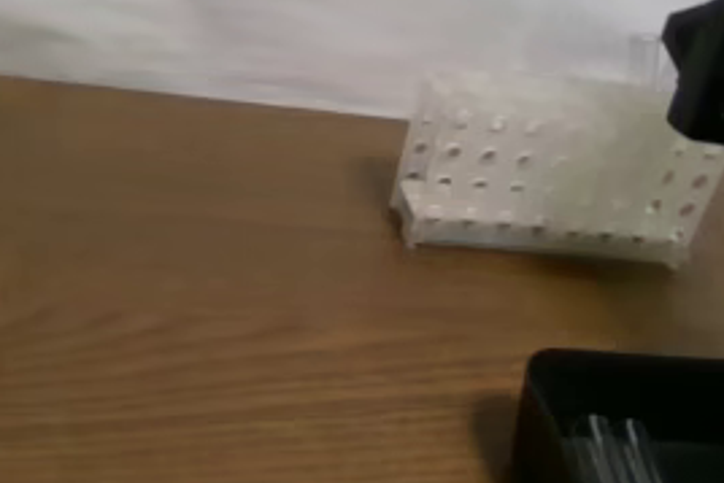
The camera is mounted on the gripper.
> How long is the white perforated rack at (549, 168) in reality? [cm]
~18.1 centimetres
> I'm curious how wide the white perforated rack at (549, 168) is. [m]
~0.102 metres
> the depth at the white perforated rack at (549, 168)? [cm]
~49.0 centimetres
